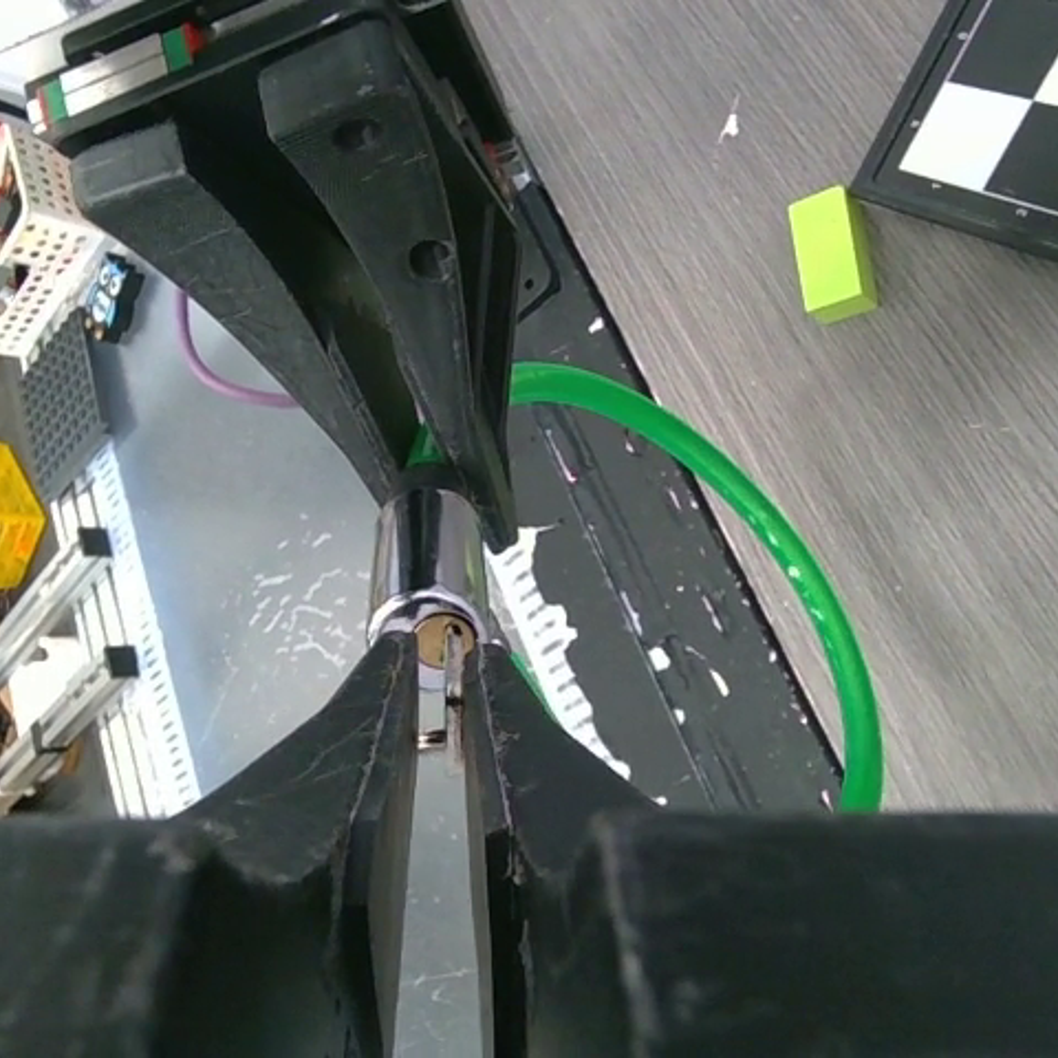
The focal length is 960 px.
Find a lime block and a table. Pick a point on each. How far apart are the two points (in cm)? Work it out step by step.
Lime block: pixel (834, 250), depth ≈ 40.0 cm
Table: pixel (1019, 552), depth ≈ 37.0 cm
Offset across the image ≈ 14.1 cm
Depth offset = 40.0 − 37.0 = 3.0 cm
Distance = √(offset across the image² + depth offset²) = √(14.1² + 3.0²) = 14.4 cm
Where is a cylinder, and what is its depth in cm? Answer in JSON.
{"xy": [424, 563], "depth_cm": 17.2}
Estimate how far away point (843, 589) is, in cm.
41.6
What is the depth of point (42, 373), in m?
0.903
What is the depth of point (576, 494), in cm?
51.2
